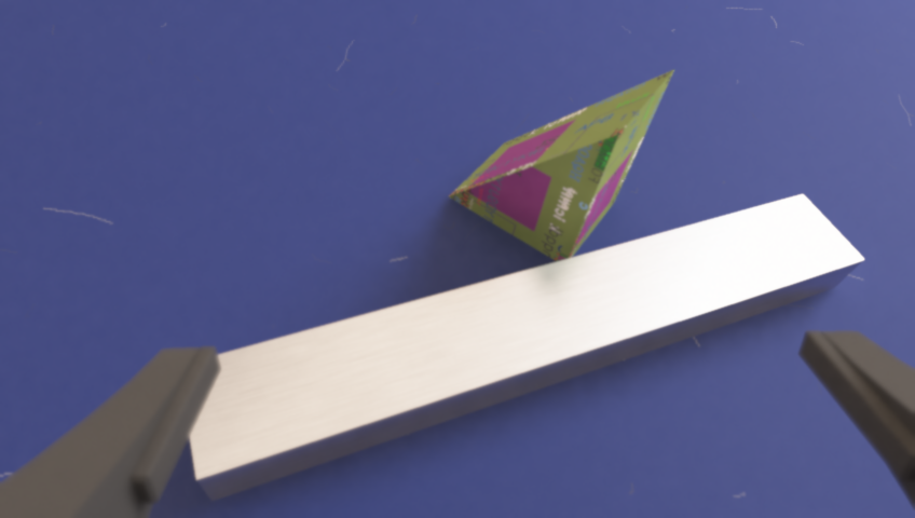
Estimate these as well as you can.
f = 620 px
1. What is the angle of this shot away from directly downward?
38°.
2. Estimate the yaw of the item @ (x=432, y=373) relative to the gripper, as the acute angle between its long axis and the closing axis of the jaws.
20°.
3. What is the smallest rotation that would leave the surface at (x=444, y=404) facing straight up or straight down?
89°.
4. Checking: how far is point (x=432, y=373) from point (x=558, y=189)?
3.0 inches.
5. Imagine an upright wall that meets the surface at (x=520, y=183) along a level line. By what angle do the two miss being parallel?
0°.
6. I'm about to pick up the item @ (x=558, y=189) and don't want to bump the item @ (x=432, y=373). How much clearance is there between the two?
0.3 inches.
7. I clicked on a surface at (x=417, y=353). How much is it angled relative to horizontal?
0°.
